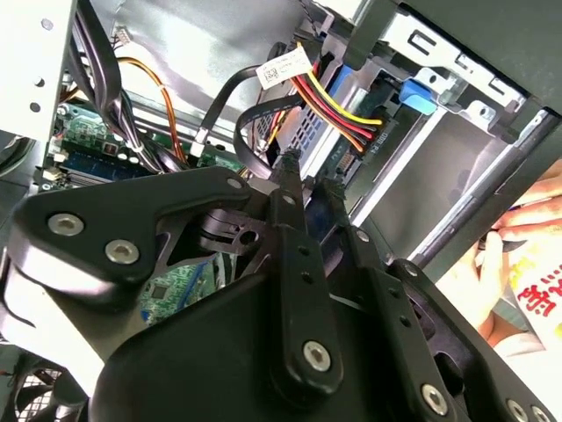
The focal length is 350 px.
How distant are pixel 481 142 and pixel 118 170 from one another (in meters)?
0.263

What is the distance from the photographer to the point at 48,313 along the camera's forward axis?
66 millimetres

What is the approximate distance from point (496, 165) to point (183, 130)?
0.237 metres

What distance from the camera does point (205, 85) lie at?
0.288m

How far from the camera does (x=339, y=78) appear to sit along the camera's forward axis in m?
0.194

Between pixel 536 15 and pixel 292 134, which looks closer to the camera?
pixel 536 15

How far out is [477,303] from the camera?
46.1 centimetres

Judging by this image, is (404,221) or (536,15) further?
(404,221)

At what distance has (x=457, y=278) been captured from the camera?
45.4 cm

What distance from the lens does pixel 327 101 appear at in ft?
0.525

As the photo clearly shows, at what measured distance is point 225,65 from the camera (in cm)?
28.1

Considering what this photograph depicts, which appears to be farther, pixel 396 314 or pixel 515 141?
pixel 515 141

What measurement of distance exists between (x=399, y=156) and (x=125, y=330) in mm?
154

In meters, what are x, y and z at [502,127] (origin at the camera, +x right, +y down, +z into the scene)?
(0.107, -0.039, 0.165)

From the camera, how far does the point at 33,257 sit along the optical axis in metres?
0.062

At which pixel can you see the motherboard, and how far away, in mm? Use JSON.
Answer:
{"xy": [82, 131], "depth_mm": 276}

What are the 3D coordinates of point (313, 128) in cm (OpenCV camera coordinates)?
(1.9, -4.6, 19.8)
